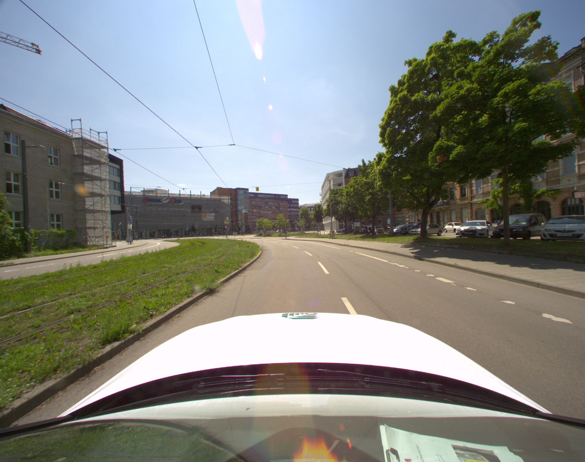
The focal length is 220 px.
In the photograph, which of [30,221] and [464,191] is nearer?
[30,221]

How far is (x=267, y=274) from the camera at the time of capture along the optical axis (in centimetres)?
769

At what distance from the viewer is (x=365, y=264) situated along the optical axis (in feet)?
32.1

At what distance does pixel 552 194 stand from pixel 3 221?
1824 inches

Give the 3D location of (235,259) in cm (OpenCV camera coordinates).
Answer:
(-289, 137, 1029)

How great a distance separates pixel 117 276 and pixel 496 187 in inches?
1481

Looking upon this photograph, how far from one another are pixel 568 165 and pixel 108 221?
50228 mm

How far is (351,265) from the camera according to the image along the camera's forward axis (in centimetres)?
953

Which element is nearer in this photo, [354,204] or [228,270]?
[228,270]

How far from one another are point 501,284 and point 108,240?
36.1m

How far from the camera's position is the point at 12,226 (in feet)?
52.7

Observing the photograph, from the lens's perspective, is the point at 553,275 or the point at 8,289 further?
the point at 553,275

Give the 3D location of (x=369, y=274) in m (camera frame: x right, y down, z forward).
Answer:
(2.45, 1.49, 7.41)

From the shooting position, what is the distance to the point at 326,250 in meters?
17.1

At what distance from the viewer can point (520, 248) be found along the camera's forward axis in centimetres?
958

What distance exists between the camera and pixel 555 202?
72.5ft

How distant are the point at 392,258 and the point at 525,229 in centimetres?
939

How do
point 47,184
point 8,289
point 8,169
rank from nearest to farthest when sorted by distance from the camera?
point 8,289, point 8,169, point 47,184

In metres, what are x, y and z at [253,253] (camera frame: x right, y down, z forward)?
(-2.68, 1.45, 13.49)

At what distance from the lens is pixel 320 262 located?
420 inches

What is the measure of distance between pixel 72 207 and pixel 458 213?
173ft

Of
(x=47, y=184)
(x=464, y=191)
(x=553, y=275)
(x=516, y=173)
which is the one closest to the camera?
(x=553, y=275)

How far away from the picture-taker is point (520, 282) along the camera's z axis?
19.8ft
